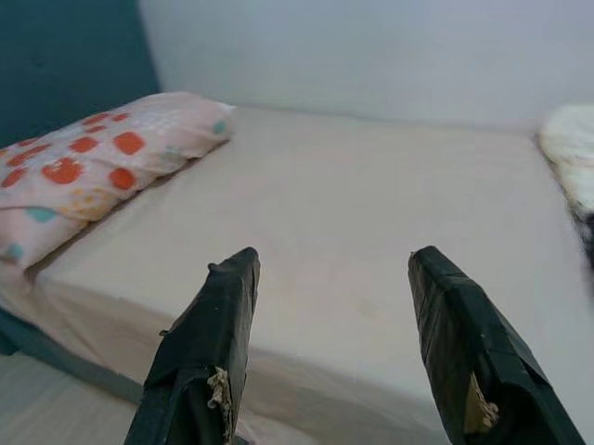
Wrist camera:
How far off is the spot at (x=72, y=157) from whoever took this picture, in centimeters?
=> 76 cm.
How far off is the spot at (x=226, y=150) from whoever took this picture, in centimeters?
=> 100 cm.
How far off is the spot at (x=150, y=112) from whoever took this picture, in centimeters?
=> 91 cm.
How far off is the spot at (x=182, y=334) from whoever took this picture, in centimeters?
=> 7 cm.
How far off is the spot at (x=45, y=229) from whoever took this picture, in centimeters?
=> 68 cm.
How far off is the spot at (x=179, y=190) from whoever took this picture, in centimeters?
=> 86 cm.
